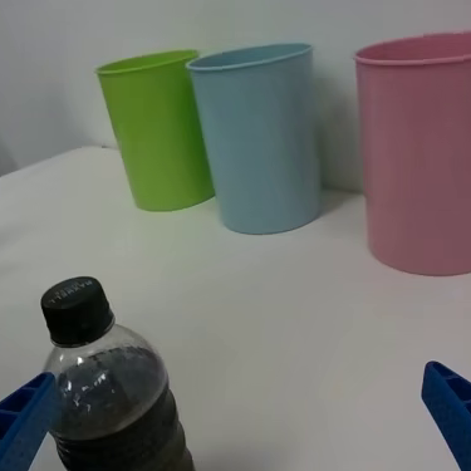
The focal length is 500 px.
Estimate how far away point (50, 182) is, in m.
1.014
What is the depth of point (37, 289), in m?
0.623
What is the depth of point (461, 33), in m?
0.531
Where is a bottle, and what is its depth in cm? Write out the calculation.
Location: (117, 441)
Edge pixels: (55, 441), (176, 405)
Size in pixels = √((176 − 55)² + (441 − 405)²) = 126 px
True size ≈ 6.6 cm
Depth = focal length × true size ÷ size in pixels = 500 × 6.6 ÷ 126 = 26.2 cm
